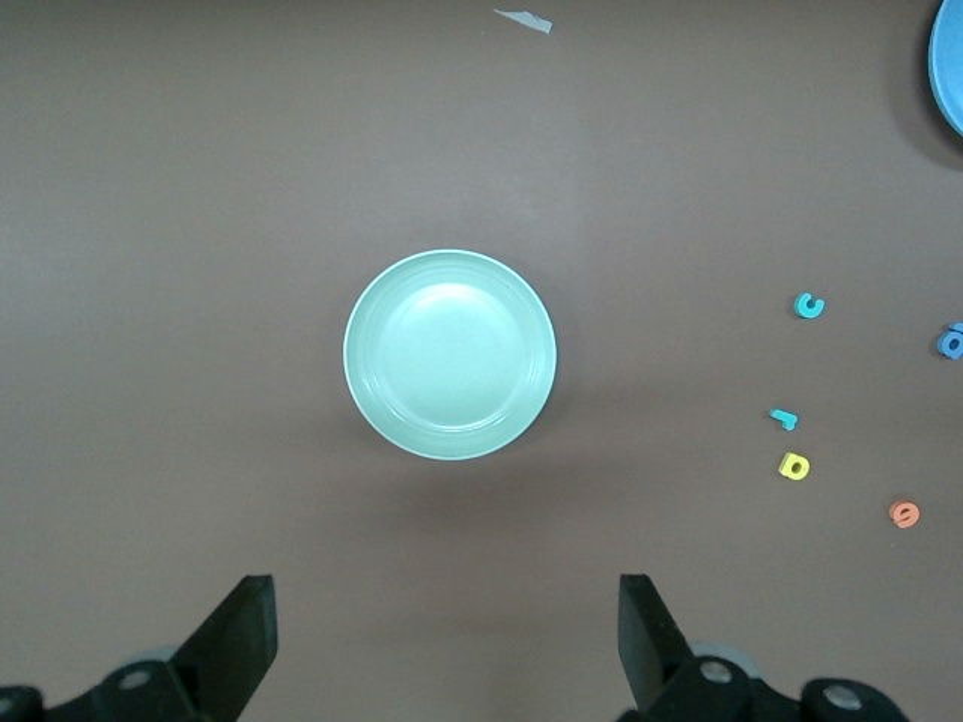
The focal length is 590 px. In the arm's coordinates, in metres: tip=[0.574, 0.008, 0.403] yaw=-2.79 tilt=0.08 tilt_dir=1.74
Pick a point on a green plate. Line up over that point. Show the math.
Green plate: at (449, 337)
Where the gripper would land: (481, 364)
Error right in the picture: about -0.030 m
Error up in the picture: about 0.026 m
Picture right, in the arm's axes = (cos(yaw), sin(yaw)) = (cos(-2.79), sin(-2.79)) = (-0.939, -0.344)
Picture up, in the arm's axes = (-sin(yaw), cos(yaw)) = (0.344, -0.939)
Move = error right * picture right + error up * picture up = -0.030 * (-0.939, -0.344) + 0.026 * (0.344, -0.939) = (0.037, -0.014) m
Goal = tip + move = (0.574, 0.008) + (0.037, -0.014) = (0.611, -0.006) m
Distance to move = sqrt(0.037^2 + (-0.014)^2) = 0.040 m
Lined up already (within 0.02 m)? 0.040 >= 0.02, so no
